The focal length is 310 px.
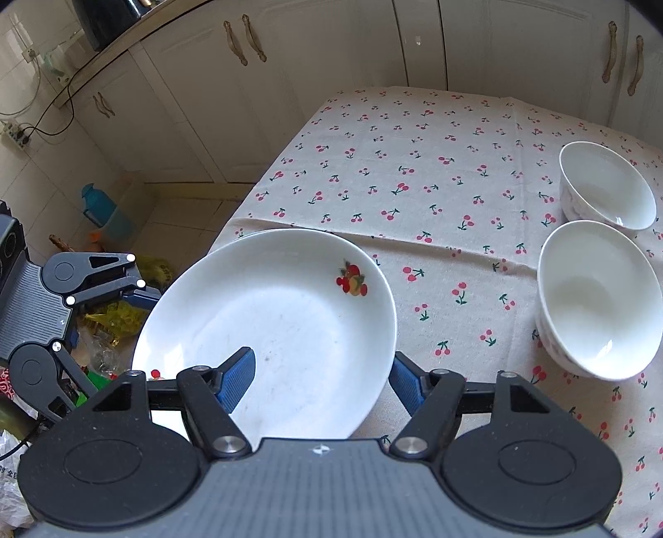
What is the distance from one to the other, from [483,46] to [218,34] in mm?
616

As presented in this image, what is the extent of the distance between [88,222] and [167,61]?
103.5 centimetres

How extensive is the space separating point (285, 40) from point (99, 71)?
2.683 feet

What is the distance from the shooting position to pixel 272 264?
21.3 cm

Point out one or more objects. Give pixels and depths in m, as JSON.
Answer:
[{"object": "blue jug", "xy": [100, 207], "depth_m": 1.189}]

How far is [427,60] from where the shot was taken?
47.7 centimetres

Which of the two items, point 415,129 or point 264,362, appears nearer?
point 264,362

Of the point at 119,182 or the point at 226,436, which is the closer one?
the point at 226,436

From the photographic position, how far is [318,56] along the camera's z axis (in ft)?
1.832

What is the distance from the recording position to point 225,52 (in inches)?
23.87

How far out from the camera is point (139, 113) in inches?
35.89

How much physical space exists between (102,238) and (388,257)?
1477mm

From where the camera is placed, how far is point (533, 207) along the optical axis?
233 millimetres

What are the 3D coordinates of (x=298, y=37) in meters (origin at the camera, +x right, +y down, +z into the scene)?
(-0.052, -0.549, 0.526)

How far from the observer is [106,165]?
1293mm

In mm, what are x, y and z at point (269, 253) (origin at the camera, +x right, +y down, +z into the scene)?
(-36, -21, 213)

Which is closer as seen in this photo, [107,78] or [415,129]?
[415,129]

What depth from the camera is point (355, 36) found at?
0.486 meters
